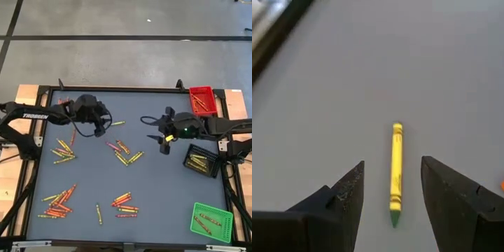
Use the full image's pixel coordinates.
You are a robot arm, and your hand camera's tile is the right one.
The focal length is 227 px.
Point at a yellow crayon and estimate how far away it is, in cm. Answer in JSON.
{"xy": [396, 171], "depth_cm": 18.9}
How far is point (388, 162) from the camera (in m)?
0.20
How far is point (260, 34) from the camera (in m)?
0.29
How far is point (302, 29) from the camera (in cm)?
30.8
